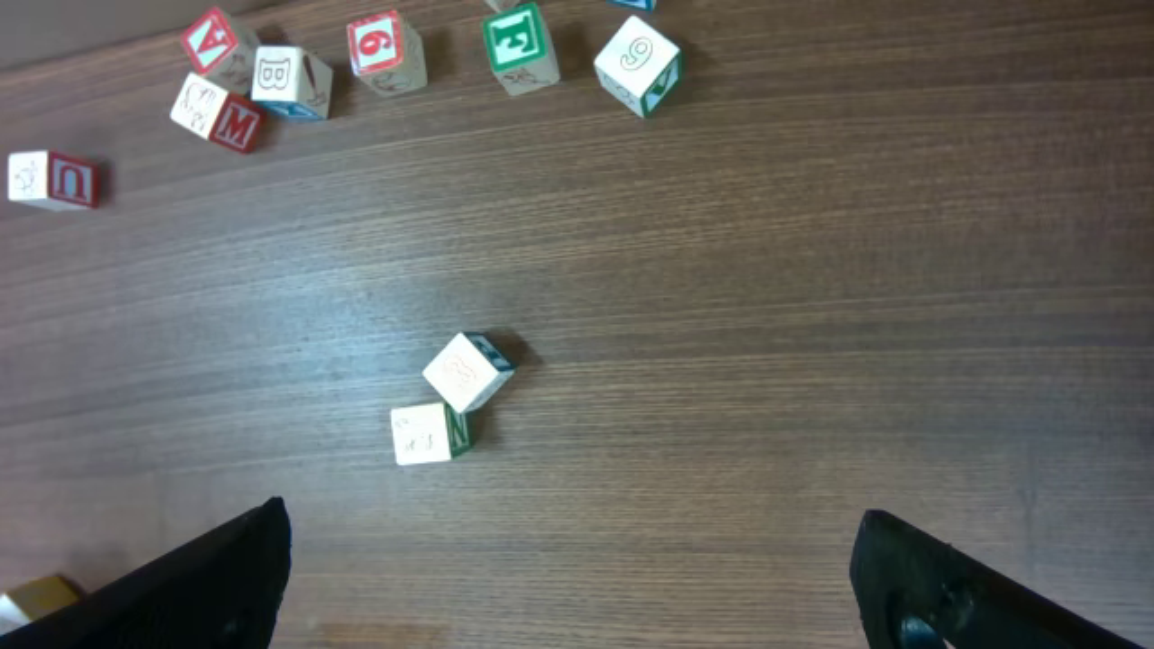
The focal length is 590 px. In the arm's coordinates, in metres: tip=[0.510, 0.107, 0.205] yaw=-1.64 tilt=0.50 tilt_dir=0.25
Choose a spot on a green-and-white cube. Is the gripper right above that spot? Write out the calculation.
Green-and-white cube: pixel (430, 426)
Going straight down, the gripper lands at: (645, 409)
Offset right in the image ≈ -0.107 m
Offset up in the image ≈ -0.007 m
Image right, in the arm's axes = (cos(yaw), sin(yaw)) = (cos(-1.64), sin(-1.64)) = (-0.069, -0.998)
Image up, in the arm's axes = (-sin(yaw), cos(yaw)) = (0.998, -0.069)
Move = offset right · image right + offset up · image up = -0.107 · (-0.069, -0.998) + (-0.007) · (0.998, -0.069) = (0.000, 0.107) m
Target = tip + move = (0.510, 0.107) + (0.000, 0.107) = (0.510, 0.214) m
Distance to move = √(0.000² + 0.107²) = 0.107 m
Lined up (within 0.02 m)? 0.107 ≥ 0.02, so no
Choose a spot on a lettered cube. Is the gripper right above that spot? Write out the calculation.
Lettered cube: pixel (54, 182)
Going straight down, the gripper lands at: (645, 409)
Offset right in the image ≈ -0.358 m
Offset up in the image ≈ 0.133 m
Image right, in the arm's axes = (cos(yaw), sin(yaw)) = (cos(-1.64), sin(-1.64)) = (-0.069, -0.998)
Image up, in the arm's axes = (-sin(yaw), cos(yaw)) = (0.998, -0.069)
Move = offset right · image right + offset up · image up = -0.358 · (-0.069, -0.998) + 0.133 · (0.998, -0.069) = (0.157, 0.348) m
Target = tip + move = (0.510, 0.107) + (0.157, 0.348) = (0.667, 0.455) m
Distance to move = √(0.157² + 0.348²) = 0.382 m
Lined up (within 0.02 m)? 0.382 ≥ 0.02, so no
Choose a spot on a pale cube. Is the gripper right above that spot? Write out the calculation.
Pale cube: pixel (471, 368)
Going straight down, the gripper lands at: (645, 409)
Offset right in the image ≈ -0.085 m
Offset up in the image ≈ 0.022 m
Image right, in the arm's axes = (cos(yaw), sin(yaw)) = (cos(-1.64), sin(-1.64)) = (-0.069, -0.998)
Image up, in the arm's axes = (-sin(yaw), cos(yaw)) = (0.998, -0.069)
Move = offset right · image right + offset up · image up = -0.085 · (-0.069, -0.998) + 0.022 · (0.998, -0.069) = (0.028, 0.083) m
Target = tip + move = (0.510, 0.107) + (0.028, 0.083) = (0.538, 0.190) m
Distance to move = √(0.028² + 0.083²) = 0.088 m
Lined up (within 0.02 m)? 0.088 ≥ 0.02, so no
